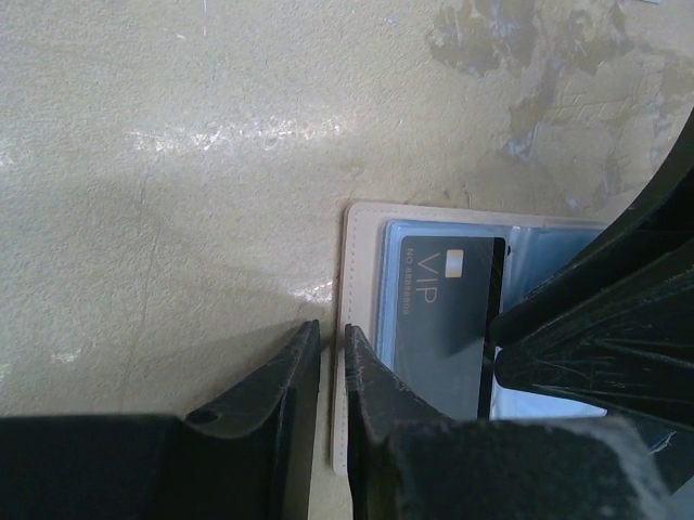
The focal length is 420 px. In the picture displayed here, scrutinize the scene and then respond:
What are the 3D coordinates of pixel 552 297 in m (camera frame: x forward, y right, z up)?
(0.165, 0.078, -0.013)

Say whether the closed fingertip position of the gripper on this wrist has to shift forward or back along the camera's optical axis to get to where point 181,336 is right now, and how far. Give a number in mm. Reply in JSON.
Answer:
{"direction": "back", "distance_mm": 18}

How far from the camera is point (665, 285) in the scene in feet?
0.40

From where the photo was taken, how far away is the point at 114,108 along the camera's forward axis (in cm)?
11.4

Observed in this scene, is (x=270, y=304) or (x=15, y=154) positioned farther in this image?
(x=270, y=304)

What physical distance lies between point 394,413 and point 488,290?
0.12 metres

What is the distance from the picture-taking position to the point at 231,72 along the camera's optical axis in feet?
0.41

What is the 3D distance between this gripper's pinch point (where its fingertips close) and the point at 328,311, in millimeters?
9

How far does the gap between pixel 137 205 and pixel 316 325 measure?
67 mm

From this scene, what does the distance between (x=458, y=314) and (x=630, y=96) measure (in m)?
0.16

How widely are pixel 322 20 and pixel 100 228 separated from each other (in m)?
0.10

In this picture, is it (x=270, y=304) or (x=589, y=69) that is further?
(x=589, y=69)

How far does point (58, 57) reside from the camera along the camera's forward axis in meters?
0.11

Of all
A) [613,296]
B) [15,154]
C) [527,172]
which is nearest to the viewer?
[15,154]

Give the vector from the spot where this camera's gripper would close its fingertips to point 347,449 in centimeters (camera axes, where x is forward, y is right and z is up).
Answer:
(1.2, 0.6, -4.6)

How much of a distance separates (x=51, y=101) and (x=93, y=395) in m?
0.08

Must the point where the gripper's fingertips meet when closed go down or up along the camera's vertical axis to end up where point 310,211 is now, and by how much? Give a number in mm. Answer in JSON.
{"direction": "up", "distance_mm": 42}

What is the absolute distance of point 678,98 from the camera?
0.24m

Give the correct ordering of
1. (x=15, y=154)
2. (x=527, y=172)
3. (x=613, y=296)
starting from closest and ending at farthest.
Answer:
(x=15, y=154) < (x=613, y=296) < (x=527, y=172)

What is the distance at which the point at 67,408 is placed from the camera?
0.12m

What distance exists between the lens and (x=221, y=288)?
0.13 m

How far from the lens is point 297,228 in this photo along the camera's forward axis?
0.14 meters

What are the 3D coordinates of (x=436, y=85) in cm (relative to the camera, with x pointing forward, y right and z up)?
(16.2, 3.2, 6.9)

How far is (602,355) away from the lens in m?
0.14

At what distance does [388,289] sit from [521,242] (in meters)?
0.07

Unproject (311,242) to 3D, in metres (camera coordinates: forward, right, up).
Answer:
(0.147, -0.015, 0.007)
